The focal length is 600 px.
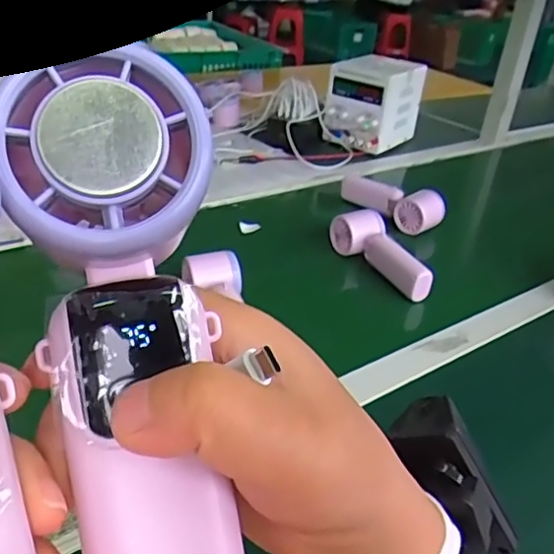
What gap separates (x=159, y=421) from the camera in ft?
0.463

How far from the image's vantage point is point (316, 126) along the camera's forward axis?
1.219 meters

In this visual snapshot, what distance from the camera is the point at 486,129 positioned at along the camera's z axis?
4.601 feet

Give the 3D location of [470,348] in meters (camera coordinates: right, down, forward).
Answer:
(0.211, 0.078, 0.657)

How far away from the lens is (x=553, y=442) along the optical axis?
590 millimetres

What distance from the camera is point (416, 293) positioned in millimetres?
724

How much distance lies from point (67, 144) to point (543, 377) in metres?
0.635

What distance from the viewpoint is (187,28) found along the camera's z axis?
209.0 centimetres

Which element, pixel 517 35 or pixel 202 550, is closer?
pixel 202 550

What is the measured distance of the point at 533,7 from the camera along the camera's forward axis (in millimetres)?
1222

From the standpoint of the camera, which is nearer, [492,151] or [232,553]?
[232,553]

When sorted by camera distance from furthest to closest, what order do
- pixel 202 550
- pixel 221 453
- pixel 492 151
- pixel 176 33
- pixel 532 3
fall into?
1. pixel 176 33
2. pixel 492 151
3. pixel 532 3
4. pixel 202 550
5. pixel 221 453

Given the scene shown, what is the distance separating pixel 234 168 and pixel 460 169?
29.73 inches

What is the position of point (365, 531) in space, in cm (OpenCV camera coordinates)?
(2.7, 7.8, 18.3)

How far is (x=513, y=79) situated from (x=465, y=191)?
333 mm

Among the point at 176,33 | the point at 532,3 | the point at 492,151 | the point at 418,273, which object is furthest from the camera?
the point at 176,33

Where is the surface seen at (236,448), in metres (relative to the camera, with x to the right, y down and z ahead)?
(-0.010, 0.041, 0.144)

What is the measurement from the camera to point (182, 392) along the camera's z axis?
0.141 m

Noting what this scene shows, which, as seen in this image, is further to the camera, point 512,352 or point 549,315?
point 549,315

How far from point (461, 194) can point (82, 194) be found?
1.565 metres

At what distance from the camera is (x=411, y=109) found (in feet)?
4.141

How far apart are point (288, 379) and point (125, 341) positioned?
0.046m

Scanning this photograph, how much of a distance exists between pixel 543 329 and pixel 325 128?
66.3cm
